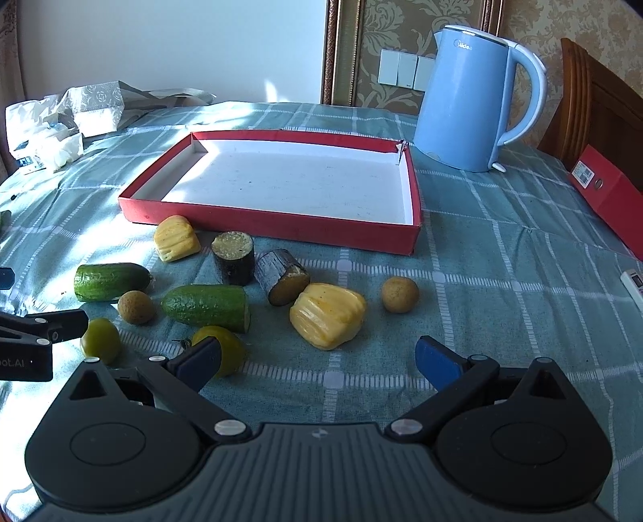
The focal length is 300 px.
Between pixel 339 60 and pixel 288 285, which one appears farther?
pixel 339 60

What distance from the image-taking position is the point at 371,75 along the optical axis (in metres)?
0.600

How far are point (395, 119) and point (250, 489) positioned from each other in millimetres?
636

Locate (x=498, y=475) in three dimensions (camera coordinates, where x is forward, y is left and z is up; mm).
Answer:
(37, -32, -37)

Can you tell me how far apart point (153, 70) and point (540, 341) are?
1038 millimetres

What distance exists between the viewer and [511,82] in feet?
1.049

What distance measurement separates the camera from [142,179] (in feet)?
1.010

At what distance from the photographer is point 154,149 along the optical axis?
42.9 centimetres

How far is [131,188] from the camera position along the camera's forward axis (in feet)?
0.950

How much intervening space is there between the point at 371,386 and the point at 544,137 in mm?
887

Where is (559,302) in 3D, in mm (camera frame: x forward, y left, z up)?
(243, -256, -37)

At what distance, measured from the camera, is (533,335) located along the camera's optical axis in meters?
0.217

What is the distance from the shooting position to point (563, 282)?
0.863 feet

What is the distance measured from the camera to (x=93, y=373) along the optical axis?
0.068 meters

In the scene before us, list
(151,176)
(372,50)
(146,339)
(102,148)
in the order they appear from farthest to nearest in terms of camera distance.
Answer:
(372,50), (102,148), (151,176), (146,339)

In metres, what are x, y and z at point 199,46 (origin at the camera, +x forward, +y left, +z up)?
(0.604, 0.323, 0.599)

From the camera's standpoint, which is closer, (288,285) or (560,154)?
(288,285)

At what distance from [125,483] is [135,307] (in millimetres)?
195

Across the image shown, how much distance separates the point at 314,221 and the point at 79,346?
230mm

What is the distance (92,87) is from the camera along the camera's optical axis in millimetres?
425

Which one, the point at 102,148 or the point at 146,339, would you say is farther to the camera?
the point at 102,148

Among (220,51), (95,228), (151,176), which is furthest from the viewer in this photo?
(220,51)

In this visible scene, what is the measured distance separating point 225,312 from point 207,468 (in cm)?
15.4
